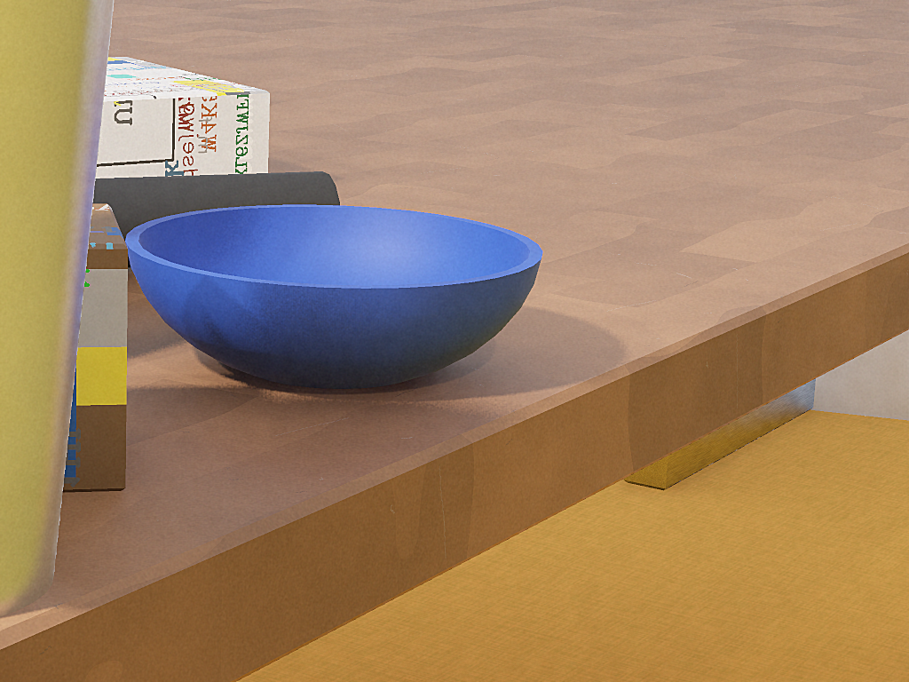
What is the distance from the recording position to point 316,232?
561 mm

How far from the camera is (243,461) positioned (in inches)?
17.60

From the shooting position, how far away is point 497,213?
727 millimetres

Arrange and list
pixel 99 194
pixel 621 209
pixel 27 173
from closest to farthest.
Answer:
pixel 27 173
pixel 99 194
pixel 621 209

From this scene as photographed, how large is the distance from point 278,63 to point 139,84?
1.262ft

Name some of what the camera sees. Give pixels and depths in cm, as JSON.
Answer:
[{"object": "bowl", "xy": [327, 316], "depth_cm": 47.4}]

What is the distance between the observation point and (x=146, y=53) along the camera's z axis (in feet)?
3.656

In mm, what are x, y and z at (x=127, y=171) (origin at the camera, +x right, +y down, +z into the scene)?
(-102, -53, 693)

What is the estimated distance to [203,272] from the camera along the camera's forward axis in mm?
480

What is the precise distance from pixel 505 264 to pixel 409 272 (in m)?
0.031

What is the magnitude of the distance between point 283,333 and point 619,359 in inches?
3.99

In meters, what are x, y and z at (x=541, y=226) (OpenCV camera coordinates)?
(0.028, -0.036, 0.708)

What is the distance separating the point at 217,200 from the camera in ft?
2.017

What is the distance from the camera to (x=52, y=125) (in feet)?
1.109

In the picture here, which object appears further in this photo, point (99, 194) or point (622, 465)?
point (99, 194)

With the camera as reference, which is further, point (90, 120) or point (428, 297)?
point (428, 297)

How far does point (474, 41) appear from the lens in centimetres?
124.0
